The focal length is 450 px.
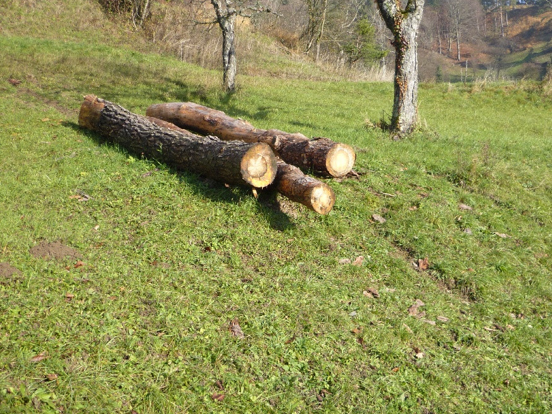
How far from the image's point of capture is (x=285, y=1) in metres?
36.0

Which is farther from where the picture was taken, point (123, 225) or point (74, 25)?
point (74, 25)

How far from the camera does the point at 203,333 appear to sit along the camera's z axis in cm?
385

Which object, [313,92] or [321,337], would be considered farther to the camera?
[313,92]

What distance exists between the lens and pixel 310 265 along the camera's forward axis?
4983 millimetres

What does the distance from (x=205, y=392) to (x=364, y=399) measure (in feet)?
4.00

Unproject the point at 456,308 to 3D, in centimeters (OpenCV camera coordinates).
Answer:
(193, 109, 473)

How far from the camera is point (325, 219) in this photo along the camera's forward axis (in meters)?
5.78

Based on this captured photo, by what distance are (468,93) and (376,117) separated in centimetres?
728

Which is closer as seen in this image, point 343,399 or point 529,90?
point 343,399

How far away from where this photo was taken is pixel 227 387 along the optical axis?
11.1 feet

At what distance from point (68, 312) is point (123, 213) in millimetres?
1866

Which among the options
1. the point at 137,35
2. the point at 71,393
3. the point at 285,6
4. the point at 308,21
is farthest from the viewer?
the point at 285,6

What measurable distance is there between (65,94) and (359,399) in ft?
33.7

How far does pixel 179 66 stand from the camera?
52.7ft

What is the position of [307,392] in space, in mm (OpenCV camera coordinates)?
(244, 1431, 3474)

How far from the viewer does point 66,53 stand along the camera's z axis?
1470cm

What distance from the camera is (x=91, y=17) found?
19.4 metres

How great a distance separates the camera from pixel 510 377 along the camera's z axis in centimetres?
390

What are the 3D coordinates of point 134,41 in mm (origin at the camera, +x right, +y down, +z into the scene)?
(-5817, -6834, 18719)

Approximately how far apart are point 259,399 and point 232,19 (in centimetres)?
1209

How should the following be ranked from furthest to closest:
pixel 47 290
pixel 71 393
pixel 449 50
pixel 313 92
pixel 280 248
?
pixel 449 50
pixel 313 92
pixel 280 248
pixel 47 290
pixel 71 393

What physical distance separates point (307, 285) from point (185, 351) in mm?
1488
